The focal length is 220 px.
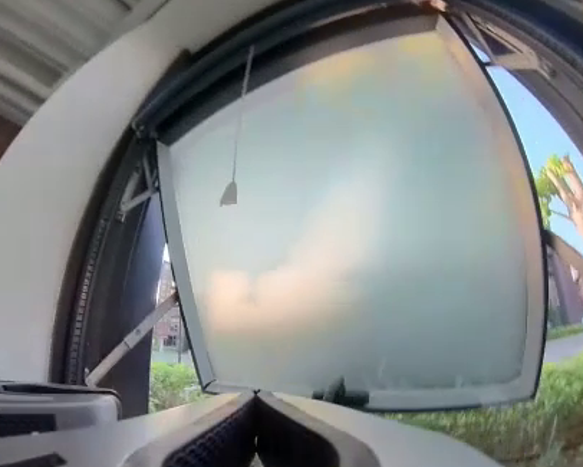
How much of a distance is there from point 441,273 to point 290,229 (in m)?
0.297

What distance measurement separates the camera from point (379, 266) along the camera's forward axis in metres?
0.389

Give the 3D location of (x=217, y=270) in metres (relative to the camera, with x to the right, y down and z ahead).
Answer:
(-0.185, 0.090, 0.516)

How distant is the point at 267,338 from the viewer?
0.451 meters

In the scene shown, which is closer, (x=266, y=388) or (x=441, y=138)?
(x=441, y=138)

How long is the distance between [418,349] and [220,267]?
46.7 centimetres

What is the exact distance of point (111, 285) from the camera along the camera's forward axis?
14.55 inches

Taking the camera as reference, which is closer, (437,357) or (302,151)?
(437,357)

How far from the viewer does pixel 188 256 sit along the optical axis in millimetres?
553

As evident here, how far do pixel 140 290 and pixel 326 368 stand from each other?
48.1cm

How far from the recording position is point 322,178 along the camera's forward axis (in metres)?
0.445

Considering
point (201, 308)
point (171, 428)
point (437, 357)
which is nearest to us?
point (171, 428)

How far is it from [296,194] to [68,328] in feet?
1.787

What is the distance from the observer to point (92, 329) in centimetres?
29.4

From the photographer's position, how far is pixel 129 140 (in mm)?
519

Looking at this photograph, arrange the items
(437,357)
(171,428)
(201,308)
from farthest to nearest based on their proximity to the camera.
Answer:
(201,308), (437,357), (171,428)

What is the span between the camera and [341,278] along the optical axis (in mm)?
412

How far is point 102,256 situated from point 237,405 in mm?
475

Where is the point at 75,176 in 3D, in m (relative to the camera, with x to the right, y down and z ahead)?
(-0.518, -0.175, 0.391)

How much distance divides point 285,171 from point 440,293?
38.2 centimetres

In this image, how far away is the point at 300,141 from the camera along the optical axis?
468 millimetres

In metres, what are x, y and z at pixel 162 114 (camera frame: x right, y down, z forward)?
(-0.331, -0.341, 0.515)
